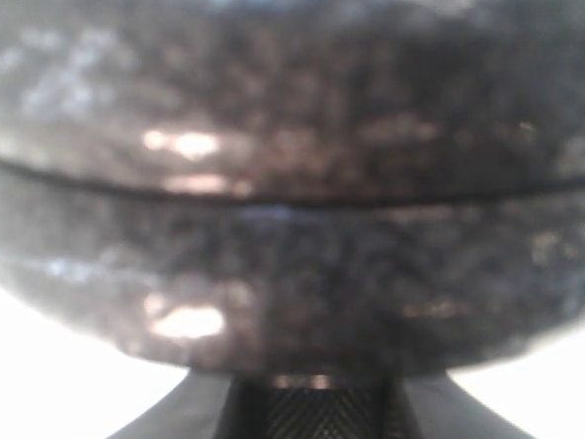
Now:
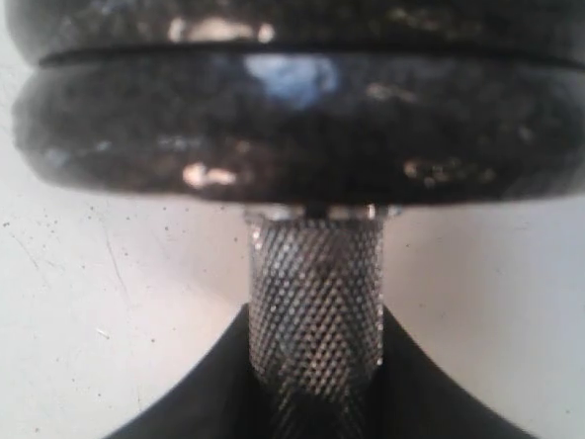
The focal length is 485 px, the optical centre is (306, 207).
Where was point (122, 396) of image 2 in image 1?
[160, 377]
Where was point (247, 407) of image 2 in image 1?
on the gripper
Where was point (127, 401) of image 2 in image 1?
[165, 381]
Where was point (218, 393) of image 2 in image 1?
on the gripper
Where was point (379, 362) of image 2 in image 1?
on the gripper
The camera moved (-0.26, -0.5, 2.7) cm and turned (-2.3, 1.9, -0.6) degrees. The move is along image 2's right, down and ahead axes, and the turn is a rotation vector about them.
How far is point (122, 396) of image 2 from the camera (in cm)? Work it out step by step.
In image 1: (160, 377)
Lens distortion: small
Without the rotation = (160, 377) rotated by (2.3, -1.9, 0.6) degrees = (143, 355)
Disparity in y = 355 - 396 = -41 px
Pixels from centre = 355 - 207 = 148 px
Depth = (focal length · move down - pixels from centre · move ahead) / disparity = (485 · (-0.5) - 148 · 2.7) / (-41) = (-242.5 - 399.6) / (-41) = -642.1 / (-41) = 15.7 cm
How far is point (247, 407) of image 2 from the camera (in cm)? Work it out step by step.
In image 1: it moves with the camera, so can't triangulate
Depth ≈ 8.1 cm
